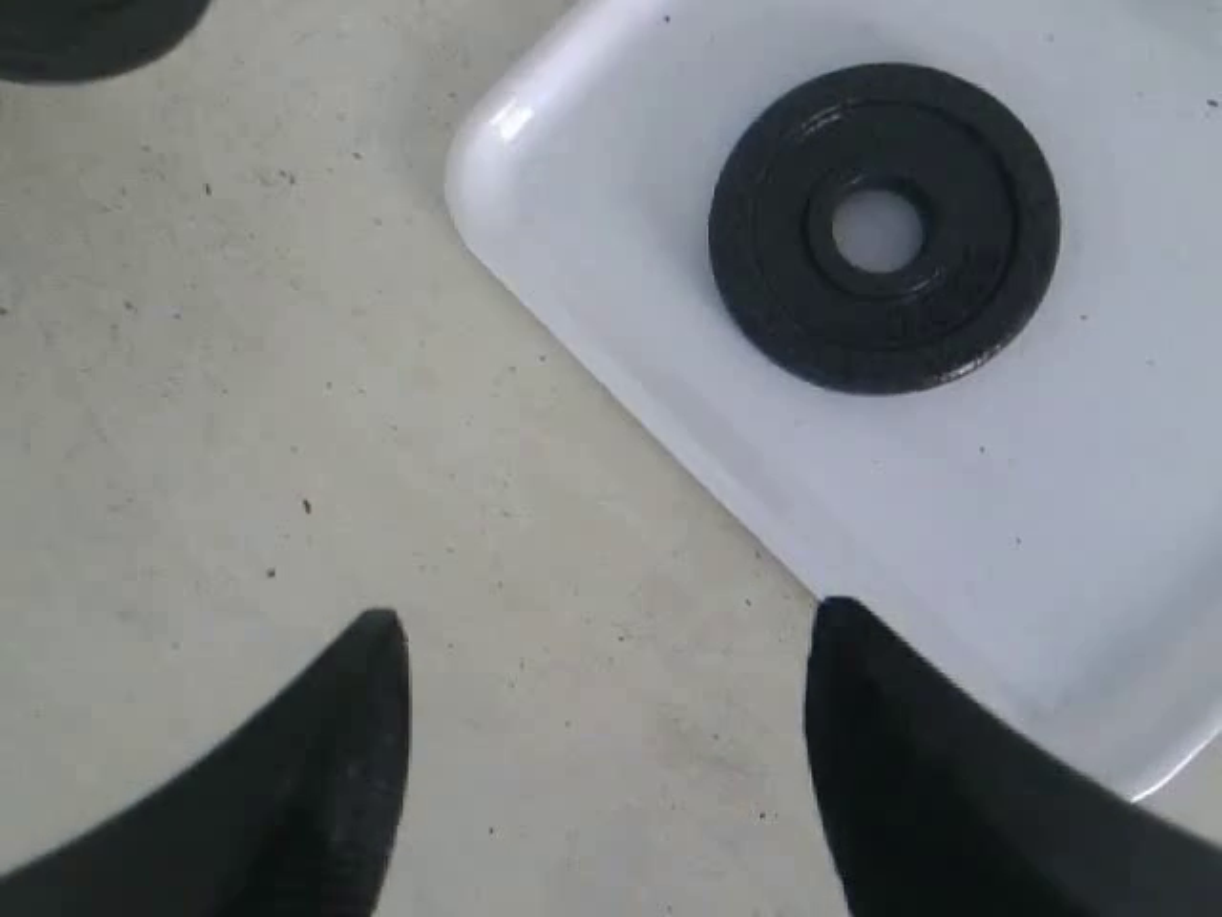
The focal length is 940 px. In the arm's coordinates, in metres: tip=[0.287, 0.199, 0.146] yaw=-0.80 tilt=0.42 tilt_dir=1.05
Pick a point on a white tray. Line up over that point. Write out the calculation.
White tray: at (1024, 511)
Going straight down, the gripper lands at: (666, 564)
Offset right in the picture: about 0.097 m
Offset up in the picture: about 0.018 m
Picture right, in the arm's axes = (cos(yaw), sin(yaw)) = (cos(-0.80), sin(-0.80)) = (0.697, -0.717)
Picture up, in the arm's axes = (-sin(yaw), cos(yaw)) = (0.717, 0.697)
Move = offset right * picture right + offset up * picture up = 0.097 * (0.697, -0.717) + 0.018 * (0.717, 0.697) = (0.081, -0.057) m
Goal = tip + move = (0.287, 0.199) + (0.081, -0.057) = (0.368, 0.142) m
Length of the move = sqrt(0.081^2 + (-0.057)^2) = 0.099 m
Already lined up (within 0.02 m)? 0.099 >= 0.02, so no
